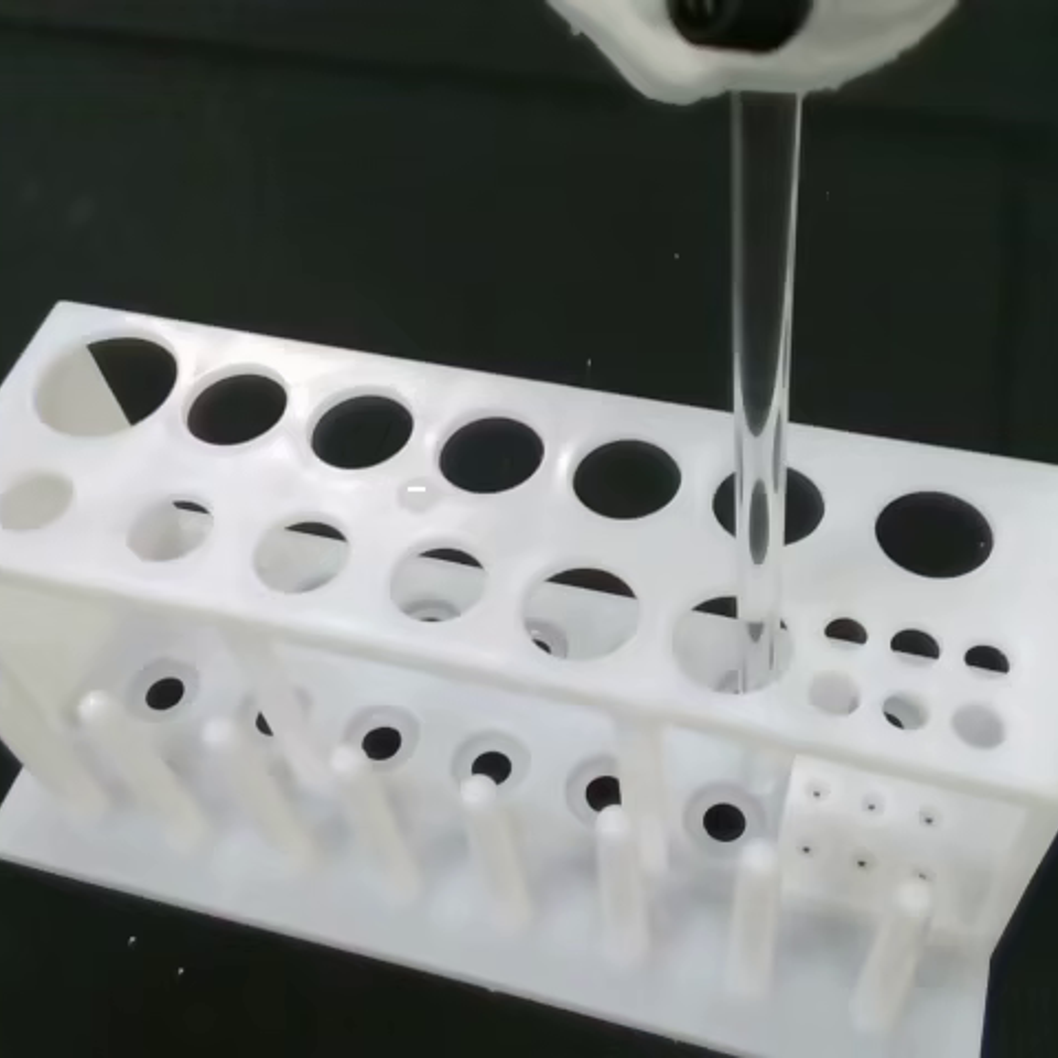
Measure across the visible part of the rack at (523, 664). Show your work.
Actual span ≈ 13.2 cm
Opposite edges: (436, 970), (534, 383)
Apparent span = √((534 − 436)² + (970 − 383)²) = 595 px
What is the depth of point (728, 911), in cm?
30.2
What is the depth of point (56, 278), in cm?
44.4
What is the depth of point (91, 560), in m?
0.27
